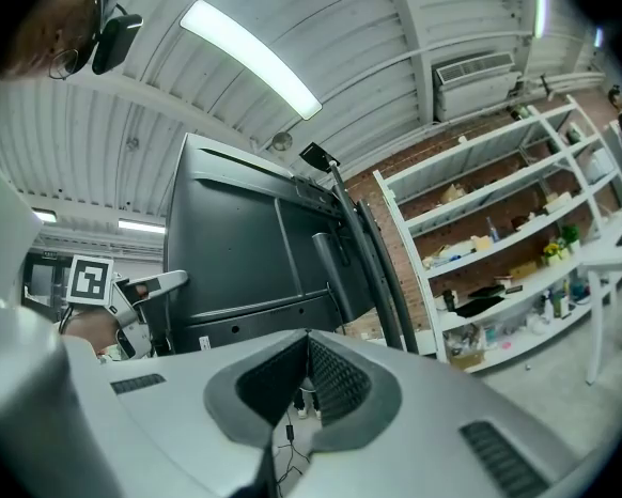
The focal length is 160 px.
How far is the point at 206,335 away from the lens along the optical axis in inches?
8.76

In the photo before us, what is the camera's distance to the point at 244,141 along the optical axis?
1520 mm

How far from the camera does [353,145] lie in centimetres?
209.8

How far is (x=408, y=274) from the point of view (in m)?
1.696

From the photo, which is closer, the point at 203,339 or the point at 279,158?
the point at 203,339

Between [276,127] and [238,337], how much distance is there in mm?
2061

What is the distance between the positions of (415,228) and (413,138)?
134.6 cm

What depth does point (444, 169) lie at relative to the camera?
1.248 meters

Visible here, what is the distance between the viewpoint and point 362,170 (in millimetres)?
2142

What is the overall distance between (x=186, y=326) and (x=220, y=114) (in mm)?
1937

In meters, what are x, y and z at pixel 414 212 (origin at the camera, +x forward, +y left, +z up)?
(1.717, -1.223, 0.442)

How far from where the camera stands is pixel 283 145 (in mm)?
1428

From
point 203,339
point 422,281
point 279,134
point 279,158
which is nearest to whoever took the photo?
point 203,339

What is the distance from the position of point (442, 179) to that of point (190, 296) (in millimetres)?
2247

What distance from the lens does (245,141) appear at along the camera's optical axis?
1.536m

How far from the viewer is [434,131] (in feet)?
5.057

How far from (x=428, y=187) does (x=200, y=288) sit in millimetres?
2194

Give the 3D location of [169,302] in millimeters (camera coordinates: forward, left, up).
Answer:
(203, 231, -87)

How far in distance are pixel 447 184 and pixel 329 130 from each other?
1559 millimetres

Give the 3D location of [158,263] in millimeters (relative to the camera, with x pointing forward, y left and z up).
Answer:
(3219, 3943, -349)

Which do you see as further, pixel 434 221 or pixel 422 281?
pixel 434 221

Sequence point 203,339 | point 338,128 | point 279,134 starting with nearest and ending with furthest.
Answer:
point 203,339, point 279,134, point 338,128
